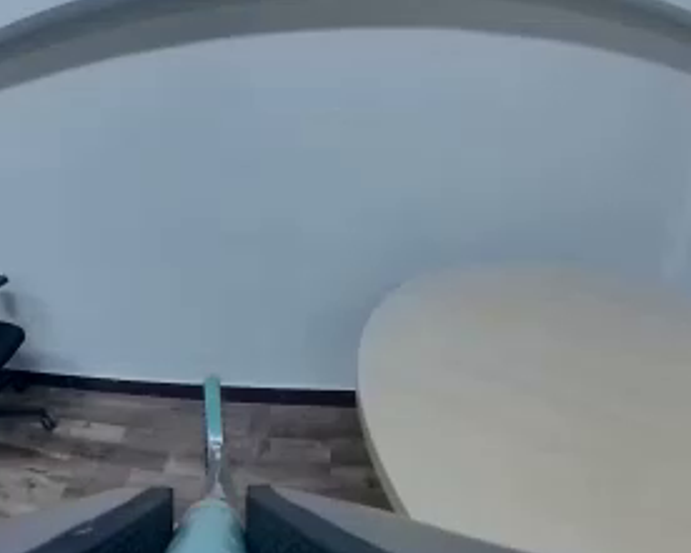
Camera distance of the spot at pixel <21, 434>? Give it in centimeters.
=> Around 107.1 cm.
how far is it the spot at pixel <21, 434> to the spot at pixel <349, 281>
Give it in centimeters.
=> Around 146.3 cm.
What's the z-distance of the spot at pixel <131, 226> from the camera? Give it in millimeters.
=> Around 1139 mm.
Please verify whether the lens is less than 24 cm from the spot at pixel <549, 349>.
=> No.
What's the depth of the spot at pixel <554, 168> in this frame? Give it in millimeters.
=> Around 1215 mm.
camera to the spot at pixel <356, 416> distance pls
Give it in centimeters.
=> Around 146.5 cm.
